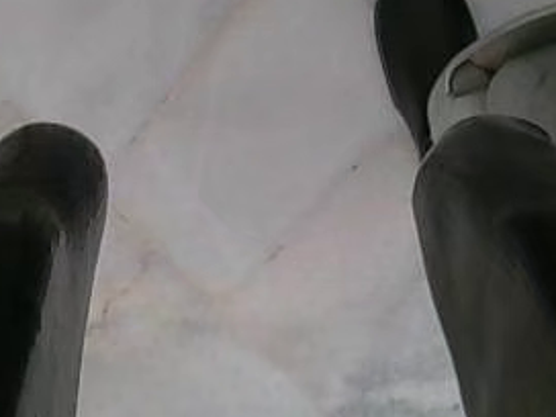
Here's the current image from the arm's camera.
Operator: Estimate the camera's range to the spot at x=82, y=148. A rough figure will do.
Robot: It's about 0.10 m away.
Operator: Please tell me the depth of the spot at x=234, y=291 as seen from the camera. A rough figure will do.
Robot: It's roughly 0.67 m from the lens.
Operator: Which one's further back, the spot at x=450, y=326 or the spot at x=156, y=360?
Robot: The farther one is the spot at x=156, y=360.
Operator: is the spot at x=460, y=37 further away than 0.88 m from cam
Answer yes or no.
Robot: No.
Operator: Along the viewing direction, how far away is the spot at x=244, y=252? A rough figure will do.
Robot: Close to 0.66 m.
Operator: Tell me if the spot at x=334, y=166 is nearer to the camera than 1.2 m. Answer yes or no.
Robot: Yes.
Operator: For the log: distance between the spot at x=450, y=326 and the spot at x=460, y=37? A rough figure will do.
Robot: I'd say 0.52 m.
